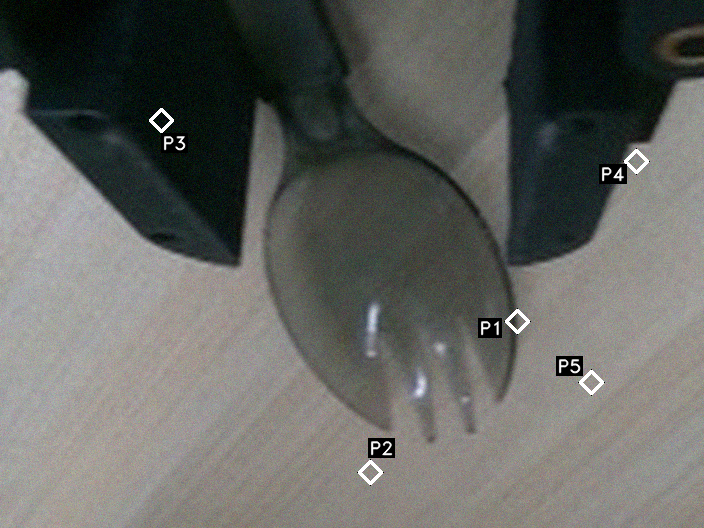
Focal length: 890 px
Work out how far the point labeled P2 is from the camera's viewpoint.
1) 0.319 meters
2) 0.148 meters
2
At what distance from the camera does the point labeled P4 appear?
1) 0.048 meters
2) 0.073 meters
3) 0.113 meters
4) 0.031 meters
3
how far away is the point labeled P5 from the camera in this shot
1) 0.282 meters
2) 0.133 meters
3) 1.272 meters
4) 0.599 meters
2
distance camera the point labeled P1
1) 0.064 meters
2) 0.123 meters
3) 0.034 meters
2
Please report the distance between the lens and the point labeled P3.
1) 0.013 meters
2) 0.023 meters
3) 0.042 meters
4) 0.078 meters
4
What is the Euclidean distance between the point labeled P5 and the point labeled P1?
0.020 meters
